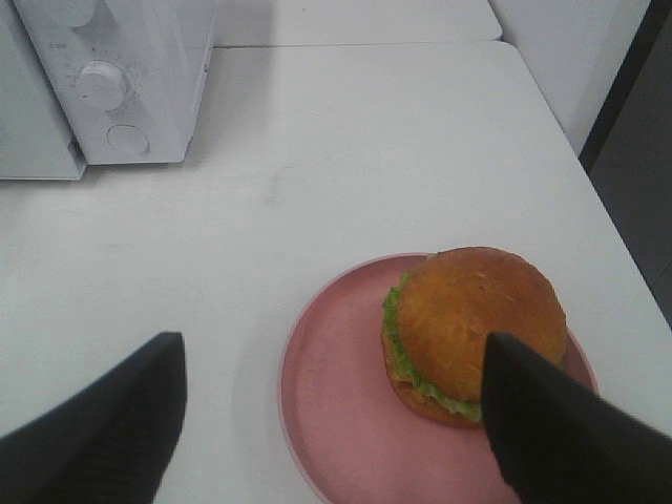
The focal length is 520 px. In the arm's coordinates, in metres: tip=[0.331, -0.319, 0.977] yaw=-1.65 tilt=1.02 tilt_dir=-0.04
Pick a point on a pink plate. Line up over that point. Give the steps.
Pink plate: pixel (336, 399)
Going straight down, the gripper lands: below the image
Gap right in the image: about -0.007 m
Gap up in the image: about 0.082 m
Image right, in the arm's axes = (cos(yaw), sin(yaw)) = (cos(-1.65), sin(-1.65)) = (-0.079, -0.997)
Image up, in the arm's axes = (-sin(yaw), cos(yaw)) = (0.997, -0.079)
Move = gap right * image right + gap up * image up = -0.007 * (-0.079, -0.997) + 0.082 * (0.997, -0.079) = (0.082, 0.001) m
New position = tip + move = (0.331, -0.319) + (0.082, 0.001) = (0.413, -0.318) m
Distance to move = sqrt(0.082^2 + 0.001^2) = 0.082 m
Lined up already (within 0.02 m)? 0.082 >= 0.02, so no
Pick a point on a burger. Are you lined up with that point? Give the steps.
Burger: pixel (473, 320)
Going straight down, the gripper lands: below the image
Gap right in the image: about 0.072 m
Gap up in the image: about 0.091 m
Image right, in the arm's axes = (cos(yaw), sin(yaw)) = (cos(-1.65), sin(-1.65)) = (-0.079, -0.997)
Image up, in the arm's axes = (-sin(yaw), cos(yaw)) = (0.997, -0.079)
Move = gap right * image right + gap up * image up = 0.072 * (-0.079, -0.997) + 0.091 * (0.997, -0.079) = (0.085, -0.079) m
New position = tip + move = (0.331, -0.319) + (0.085, -0.079) = (0.416, -0.398) m
Distance to move = sqrt(0.085^2 + (-0.079)^2) = 0.116 m
Lined up (within 0.02 m)? 0.116 >= 0.02, so no
